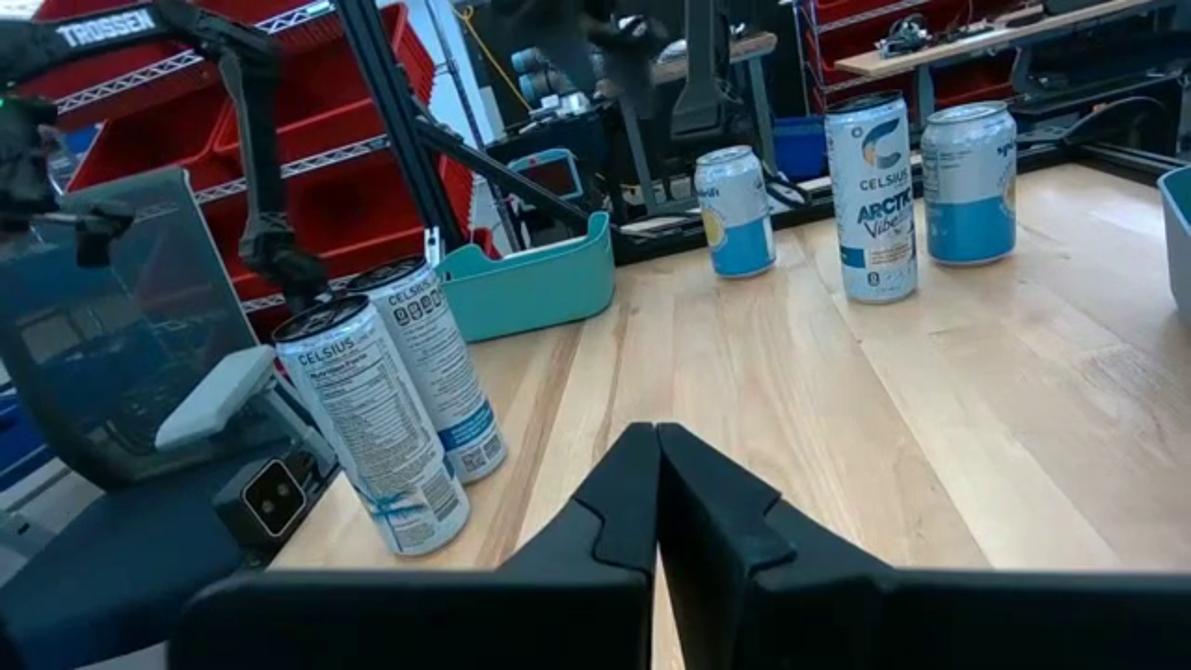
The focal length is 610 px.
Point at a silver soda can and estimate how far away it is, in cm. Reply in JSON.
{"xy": [866, 120], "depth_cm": 43.1}
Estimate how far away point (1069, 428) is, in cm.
31.7
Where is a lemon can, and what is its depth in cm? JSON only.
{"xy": [730, 177], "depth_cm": 57.6}
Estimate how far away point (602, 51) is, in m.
0.528
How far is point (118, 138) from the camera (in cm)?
177.8
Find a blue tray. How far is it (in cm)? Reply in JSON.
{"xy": [535, 289], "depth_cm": 63.2}
